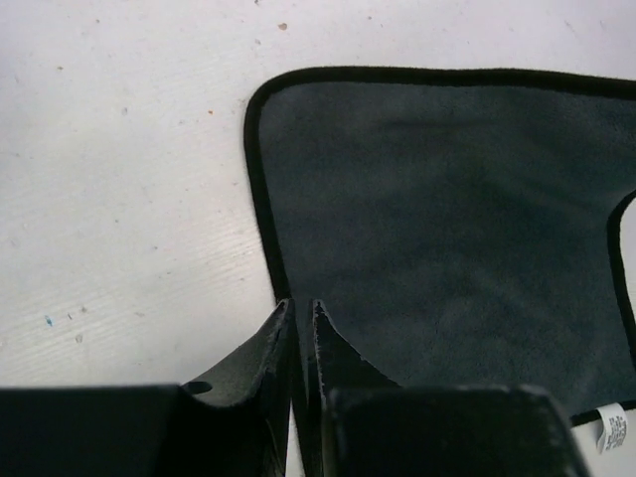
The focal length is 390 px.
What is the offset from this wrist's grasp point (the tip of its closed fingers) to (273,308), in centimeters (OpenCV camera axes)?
(-2.5, 1.9, 10.2)

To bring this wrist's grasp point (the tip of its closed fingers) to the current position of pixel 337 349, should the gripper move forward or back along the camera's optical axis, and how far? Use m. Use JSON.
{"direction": "back", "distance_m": 0.052}

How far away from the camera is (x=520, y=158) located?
12.45 inches

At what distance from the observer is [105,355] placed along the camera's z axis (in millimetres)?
222

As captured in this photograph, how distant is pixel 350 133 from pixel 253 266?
0.391 feet

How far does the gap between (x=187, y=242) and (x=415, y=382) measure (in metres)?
0.178

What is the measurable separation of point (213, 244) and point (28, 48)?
166 mm

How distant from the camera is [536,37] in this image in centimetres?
34.6

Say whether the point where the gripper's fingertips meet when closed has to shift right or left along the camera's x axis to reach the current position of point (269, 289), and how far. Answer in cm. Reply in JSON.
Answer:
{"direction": "left", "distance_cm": 2.7}

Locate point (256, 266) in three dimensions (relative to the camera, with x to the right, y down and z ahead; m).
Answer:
(-0.044, 0.016, 0.252)

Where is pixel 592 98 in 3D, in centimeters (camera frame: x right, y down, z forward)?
(24.3, -12.9, 34.6)

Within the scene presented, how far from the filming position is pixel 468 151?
305 mm

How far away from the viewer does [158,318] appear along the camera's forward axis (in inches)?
9.14

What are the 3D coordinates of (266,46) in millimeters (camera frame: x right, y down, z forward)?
(-42, -141, 278)

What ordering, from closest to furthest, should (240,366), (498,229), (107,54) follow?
1. (240,366)
2. (107,54)
3. (498,229)

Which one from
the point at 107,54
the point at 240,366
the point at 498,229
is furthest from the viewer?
the point at 498,229

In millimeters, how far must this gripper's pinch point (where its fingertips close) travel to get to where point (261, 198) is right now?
128

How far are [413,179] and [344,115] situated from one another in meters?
0.070

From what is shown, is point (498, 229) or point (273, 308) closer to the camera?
point (273, 308)

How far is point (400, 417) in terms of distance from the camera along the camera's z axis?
1.25 inches

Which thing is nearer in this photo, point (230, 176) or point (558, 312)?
point (230, 176)

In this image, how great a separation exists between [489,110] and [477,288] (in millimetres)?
146

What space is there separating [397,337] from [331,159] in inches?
5.22

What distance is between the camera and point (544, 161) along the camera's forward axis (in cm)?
32.1

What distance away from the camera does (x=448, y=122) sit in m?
0.304

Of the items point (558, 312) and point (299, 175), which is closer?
point (299, 175)

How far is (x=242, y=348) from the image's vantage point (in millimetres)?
97
